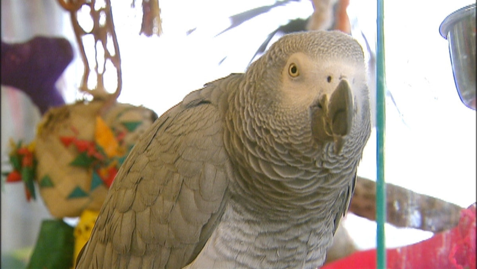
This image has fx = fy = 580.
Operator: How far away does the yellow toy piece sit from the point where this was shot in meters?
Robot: 0.451
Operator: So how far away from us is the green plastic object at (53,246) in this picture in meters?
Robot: 0.484
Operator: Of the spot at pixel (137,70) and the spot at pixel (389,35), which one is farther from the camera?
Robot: spot at pixel (137,70)
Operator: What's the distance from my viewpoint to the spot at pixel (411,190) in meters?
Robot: 0.220
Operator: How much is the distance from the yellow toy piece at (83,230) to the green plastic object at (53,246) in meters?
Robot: 0.050
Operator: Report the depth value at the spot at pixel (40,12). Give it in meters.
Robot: 0.629
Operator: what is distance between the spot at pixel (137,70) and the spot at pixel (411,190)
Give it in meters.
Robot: 0.303
